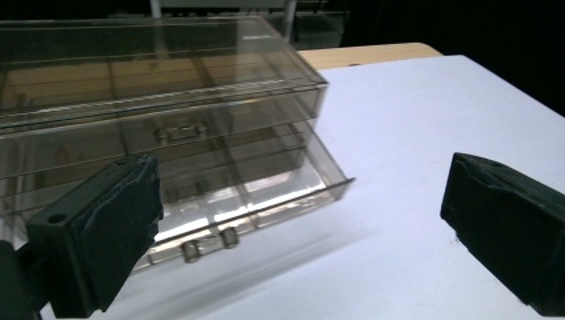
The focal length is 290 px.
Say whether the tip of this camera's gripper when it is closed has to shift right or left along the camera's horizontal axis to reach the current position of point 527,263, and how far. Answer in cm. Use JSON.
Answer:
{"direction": "right", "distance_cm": 4.6}

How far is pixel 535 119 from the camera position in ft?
1.524

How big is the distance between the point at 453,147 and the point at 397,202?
0.145m

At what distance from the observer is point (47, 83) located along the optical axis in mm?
184

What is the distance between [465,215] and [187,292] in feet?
0.609

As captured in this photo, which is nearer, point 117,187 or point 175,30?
point 117,187

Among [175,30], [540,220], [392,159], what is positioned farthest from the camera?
[392,159]

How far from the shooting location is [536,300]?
64 millimetres

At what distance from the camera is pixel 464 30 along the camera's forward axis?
39.56 inches

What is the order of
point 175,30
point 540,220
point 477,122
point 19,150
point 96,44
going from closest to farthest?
point 540,220
point 19,150
point 96,44
point 175,30
point 477,122

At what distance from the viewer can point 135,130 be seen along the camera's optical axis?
0.177 metres

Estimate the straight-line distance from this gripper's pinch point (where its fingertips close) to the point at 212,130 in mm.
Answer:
112

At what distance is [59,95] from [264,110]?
0.131 metres

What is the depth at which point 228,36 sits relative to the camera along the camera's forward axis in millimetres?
267

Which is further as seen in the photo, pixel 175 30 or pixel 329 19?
pixel 329 19

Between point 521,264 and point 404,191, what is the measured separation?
25.0 centimetres

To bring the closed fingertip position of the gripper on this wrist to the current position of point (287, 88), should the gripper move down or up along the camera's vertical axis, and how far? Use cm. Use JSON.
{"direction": "up", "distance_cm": 6.1}

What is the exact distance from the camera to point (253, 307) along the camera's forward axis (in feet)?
0.665

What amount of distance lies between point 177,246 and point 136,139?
71mm

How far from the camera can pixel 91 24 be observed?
229 millimetres

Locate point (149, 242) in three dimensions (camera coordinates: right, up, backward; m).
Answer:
(-0.038, -0.024, -0.083)

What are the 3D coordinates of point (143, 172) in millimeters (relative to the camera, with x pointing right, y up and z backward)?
(-38, -3, -79)

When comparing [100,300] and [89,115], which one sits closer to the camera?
[100,300]

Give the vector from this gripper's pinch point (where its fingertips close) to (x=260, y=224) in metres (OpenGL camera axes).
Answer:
(-0.025, -0.038, -0.090)

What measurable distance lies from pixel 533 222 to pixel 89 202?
0.097m

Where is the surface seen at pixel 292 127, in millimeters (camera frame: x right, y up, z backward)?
(8, 27, -241)

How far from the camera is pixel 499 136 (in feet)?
1.346
